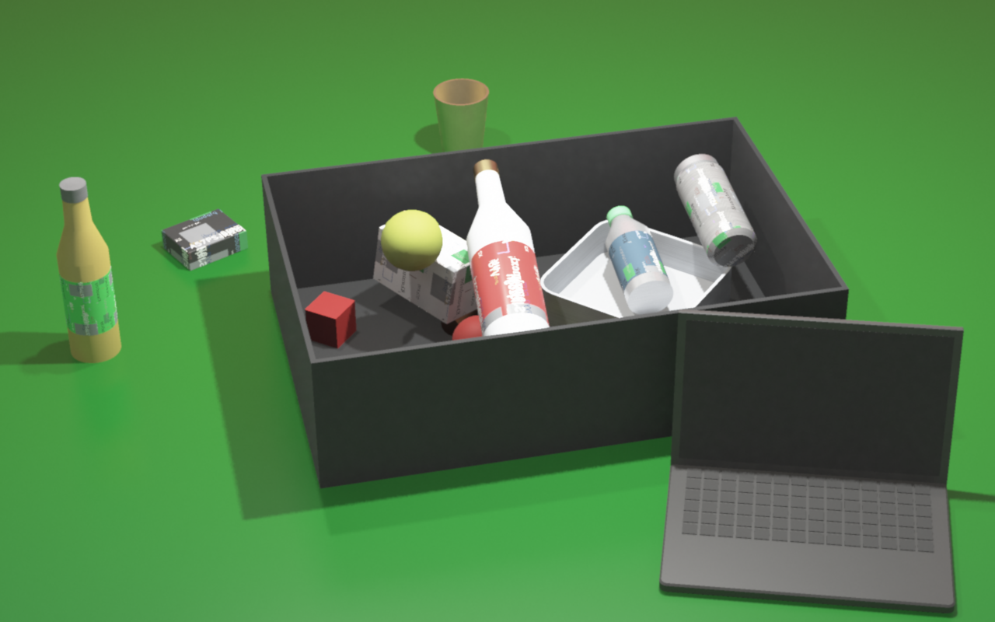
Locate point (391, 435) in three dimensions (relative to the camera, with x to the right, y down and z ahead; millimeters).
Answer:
(-116, 135, 2338)

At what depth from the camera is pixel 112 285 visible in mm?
2530

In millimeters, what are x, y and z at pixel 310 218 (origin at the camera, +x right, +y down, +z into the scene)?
(-229, -113, 2627)

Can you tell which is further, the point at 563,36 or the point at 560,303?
the point at 563,36

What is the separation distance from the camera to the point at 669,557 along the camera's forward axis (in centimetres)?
223.9

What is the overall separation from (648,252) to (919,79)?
0.761 meters

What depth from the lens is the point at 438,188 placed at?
264.4 cm

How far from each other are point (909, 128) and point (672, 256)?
54.8cm

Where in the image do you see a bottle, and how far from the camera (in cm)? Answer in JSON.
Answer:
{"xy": [85, 280], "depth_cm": 249.1}

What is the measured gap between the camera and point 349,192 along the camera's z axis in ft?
8.591

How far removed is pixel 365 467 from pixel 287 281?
0.234 m

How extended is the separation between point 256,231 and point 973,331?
3.029 feet

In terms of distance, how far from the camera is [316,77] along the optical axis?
314.5 cm

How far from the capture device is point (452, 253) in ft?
8.386

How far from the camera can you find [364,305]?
8.683 ft

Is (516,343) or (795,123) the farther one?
(795,123)

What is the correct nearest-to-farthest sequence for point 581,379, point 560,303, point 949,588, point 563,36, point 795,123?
1. point 949,588
2. point 581,379
3. point 560,303
4. point 795,123
5. point 563,36

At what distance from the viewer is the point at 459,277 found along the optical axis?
2.536 m

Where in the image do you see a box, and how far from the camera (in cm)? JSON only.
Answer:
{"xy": [204, 239], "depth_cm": 273.1}
